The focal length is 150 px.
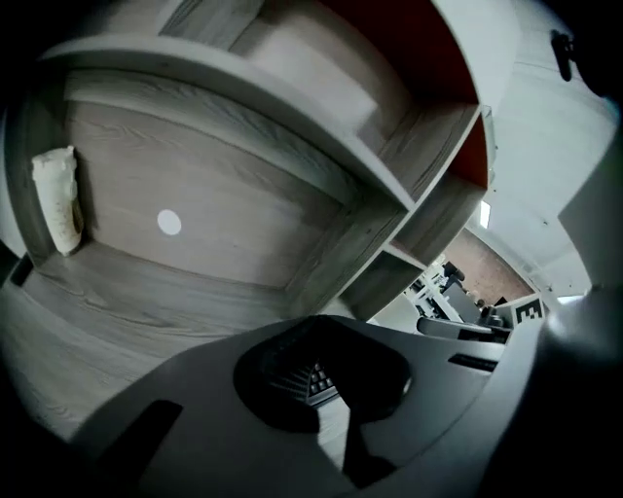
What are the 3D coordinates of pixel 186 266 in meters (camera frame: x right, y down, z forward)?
(-0.263, 0.040, 0.247)

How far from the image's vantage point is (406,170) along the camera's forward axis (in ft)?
0.63

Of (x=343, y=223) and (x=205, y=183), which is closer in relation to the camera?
(x=205, y=183)

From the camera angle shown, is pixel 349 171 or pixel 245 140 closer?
pixel 245 140

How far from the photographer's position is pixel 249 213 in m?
0.23

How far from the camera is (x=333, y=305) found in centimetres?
45.2

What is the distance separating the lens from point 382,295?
413mm

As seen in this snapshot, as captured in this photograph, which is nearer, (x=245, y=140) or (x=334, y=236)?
(x=245, y=140)

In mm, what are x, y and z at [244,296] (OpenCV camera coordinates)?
(-157, 113, 309)

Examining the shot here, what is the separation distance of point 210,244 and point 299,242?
17.7cm

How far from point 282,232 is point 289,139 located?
16.6 cm

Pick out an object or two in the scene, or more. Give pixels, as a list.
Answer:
- pale bag [55,199]

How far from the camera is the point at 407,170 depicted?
19.1 centimetres

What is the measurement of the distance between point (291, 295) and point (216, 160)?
319mm

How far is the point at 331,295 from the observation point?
0.830ft

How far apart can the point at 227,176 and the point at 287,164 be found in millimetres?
90

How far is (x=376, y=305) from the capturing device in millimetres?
418

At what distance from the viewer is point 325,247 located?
11.75 inches
